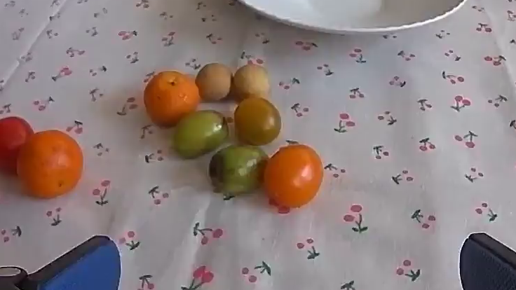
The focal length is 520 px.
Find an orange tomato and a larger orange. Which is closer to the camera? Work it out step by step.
Orange tomato: at (50, 159), depth ≈ 29.0 cm
Larger orange: at (171, 95), depth ≈ 33.8 cm
Compare the depths: 29.0 < 33.8
Answer: orange tomato
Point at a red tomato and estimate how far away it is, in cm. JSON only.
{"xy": [3, 139], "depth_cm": 30.7}
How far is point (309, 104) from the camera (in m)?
0.370
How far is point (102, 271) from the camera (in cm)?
11.3
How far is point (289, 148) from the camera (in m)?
0.303
